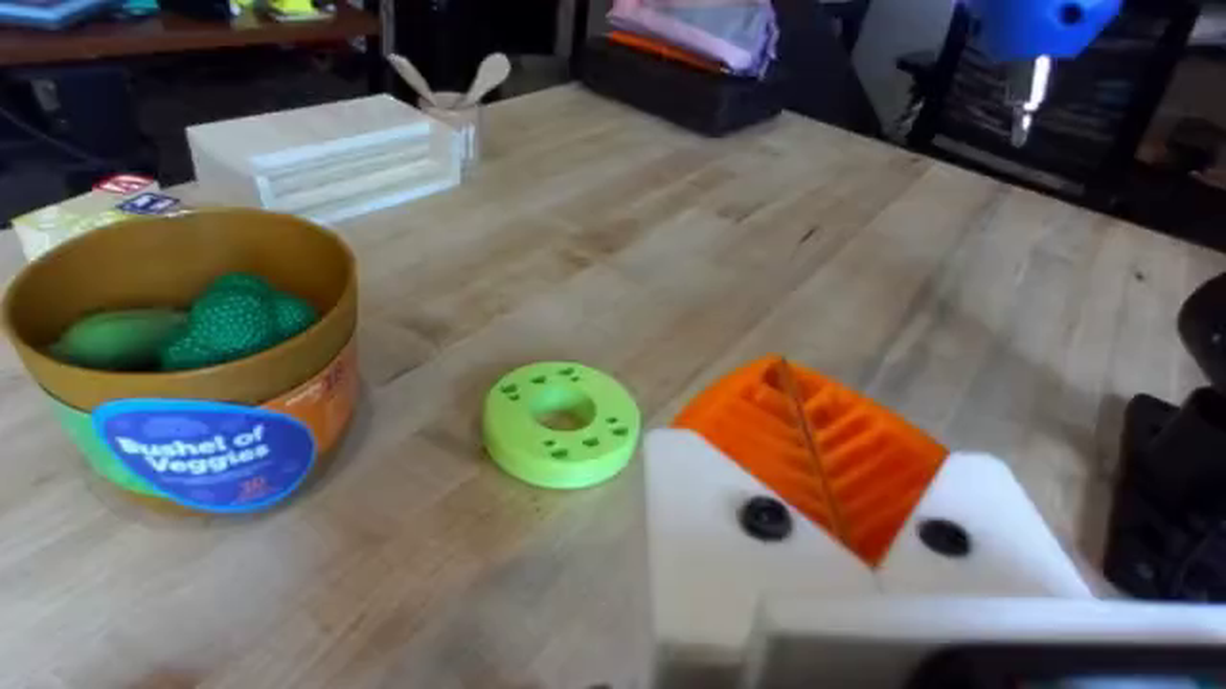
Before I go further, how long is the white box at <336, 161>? 21.3 cm
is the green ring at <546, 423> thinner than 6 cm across no
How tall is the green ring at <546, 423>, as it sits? 2.2 cm
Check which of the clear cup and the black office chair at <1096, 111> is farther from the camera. the black office chair
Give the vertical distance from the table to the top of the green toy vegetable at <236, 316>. 10.6 cm
